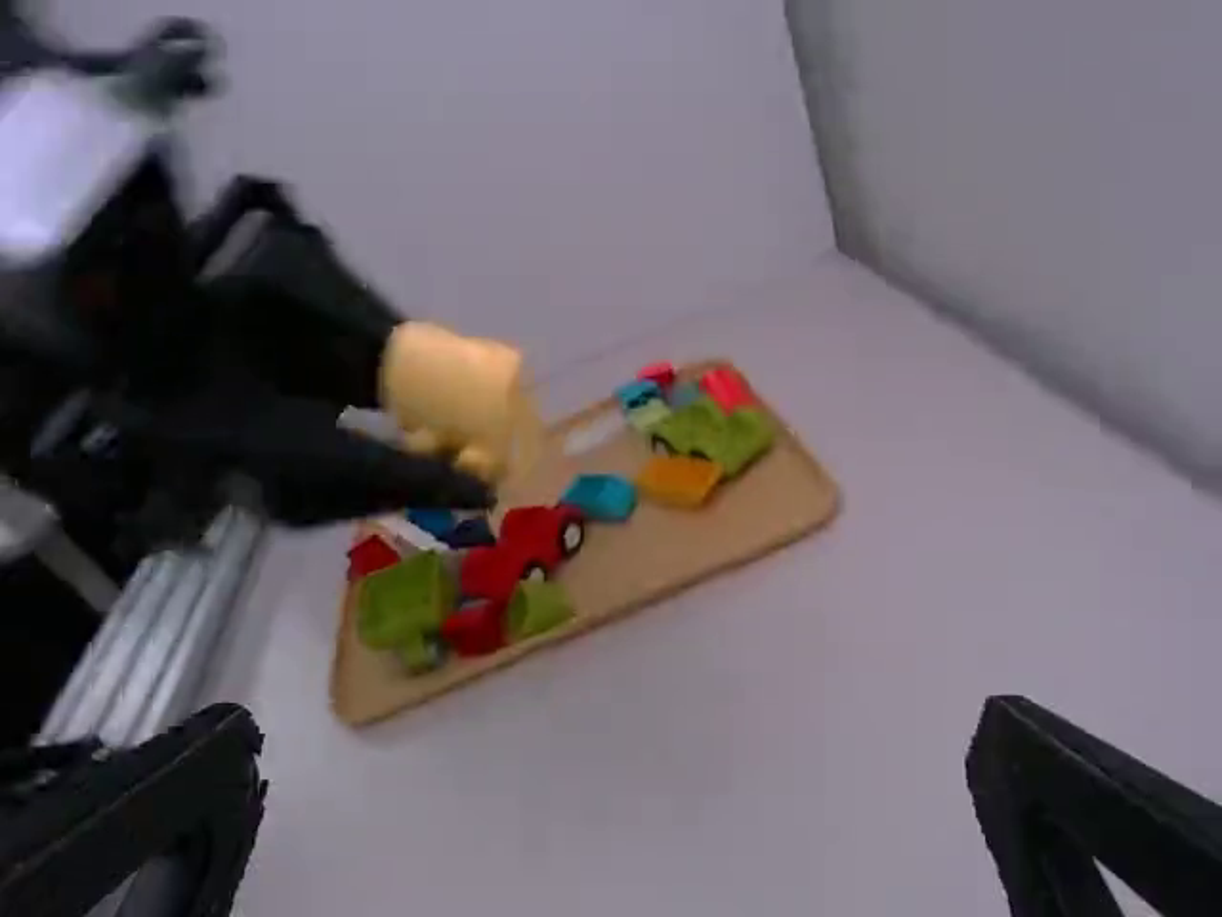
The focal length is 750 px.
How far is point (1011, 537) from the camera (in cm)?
43.4
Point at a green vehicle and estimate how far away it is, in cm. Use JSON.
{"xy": [697, 430], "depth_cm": 58.9}
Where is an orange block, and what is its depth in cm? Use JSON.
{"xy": [680, 482], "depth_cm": 55.3}
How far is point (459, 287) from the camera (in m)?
0.77
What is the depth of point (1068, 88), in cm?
42.7
